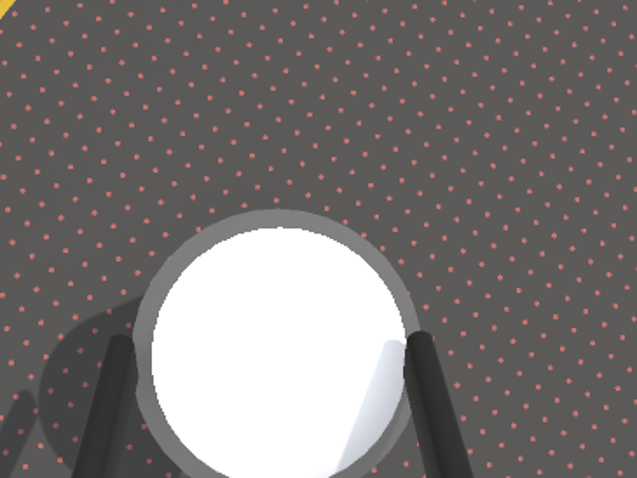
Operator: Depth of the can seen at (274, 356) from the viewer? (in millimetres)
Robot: The camera is 135 mm from the can seen at (274, 356).
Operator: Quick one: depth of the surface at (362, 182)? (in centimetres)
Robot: Close to 27.9 cm.
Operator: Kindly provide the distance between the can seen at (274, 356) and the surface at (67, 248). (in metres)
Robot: Looks like 0.150 m.
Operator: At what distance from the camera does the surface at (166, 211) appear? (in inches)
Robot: Roughly 10.5 in.
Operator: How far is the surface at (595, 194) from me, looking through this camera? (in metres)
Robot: Approximately 0.291 m.
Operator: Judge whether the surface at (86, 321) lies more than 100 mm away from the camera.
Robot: yes
